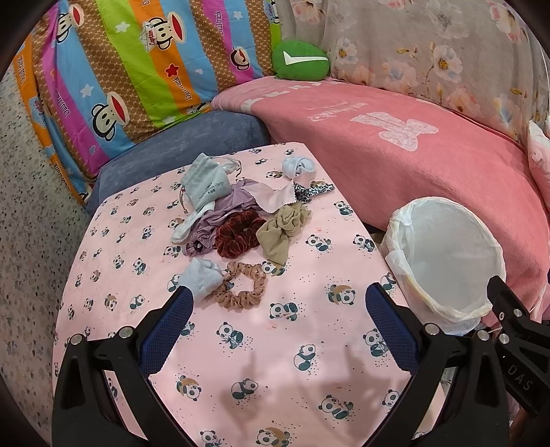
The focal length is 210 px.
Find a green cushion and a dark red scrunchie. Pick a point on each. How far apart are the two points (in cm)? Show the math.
Green cushion: at (289, 67), depth ≈ 99.4 cm
Dark red scrunchie: at (235, 236), depth ≈ 30.9 cm
Offset in the image plane ≈ 95.3 cm
Depth offset = 99.4 - 30.9 = 68.5 cm
Straight-line distance = √(offset in the image plane² + depth offset²) = √(95.3² + 68.5²) = 117.4 cm
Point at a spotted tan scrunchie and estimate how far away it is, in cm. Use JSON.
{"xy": [245, 300], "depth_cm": 24.8}
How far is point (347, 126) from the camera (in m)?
0.498
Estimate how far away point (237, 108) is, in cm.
83.0
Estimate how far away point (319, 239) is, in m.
0.314
